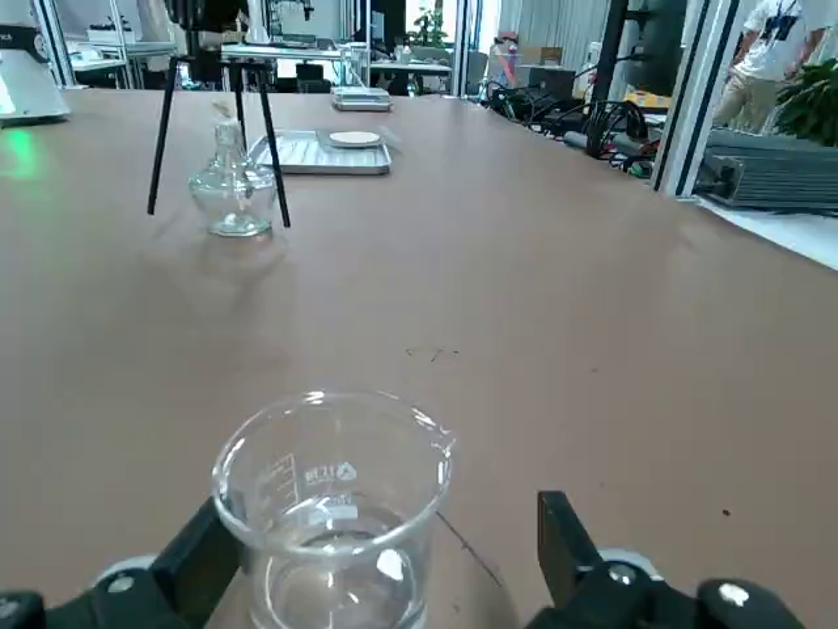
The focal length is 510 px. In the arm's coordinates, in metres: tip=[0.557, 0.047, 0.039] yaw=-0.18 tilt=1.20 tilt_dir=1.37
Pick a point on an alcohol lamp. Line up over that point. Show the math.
Alcohol lamp: at (235, 195)
Spot straight below the gripper: (392, 494)
Offset right in the picture ≈ -0.154 m
Offset up in the picture ≈ 0.327 m
Picture right, in the arm's axes = (cos(yaw), sin(yaw)) = (cos(-0.18), sin(-0.18)) = (0.984, -0.179)
Picture up, in the arm's axes = (-sin(yaw), cos(yaw)) = (0.179, 0.984)
Move = offset right × picture right + offset up × picture up = -0.154 × (0.984, -0.179) + 0.327 × (0.179, 0.984) = (-0.093, 0.349) m
New position = tip + move = (0.557, 0.047) + (-0.093, 0.349) = (0.464, 0.396) m
Distance to move = √((-0.093)² + 0.349²) = 0.361 m
Lined up to begin with (within 0.02 m)? 0.361 ≥ 0.02, so no
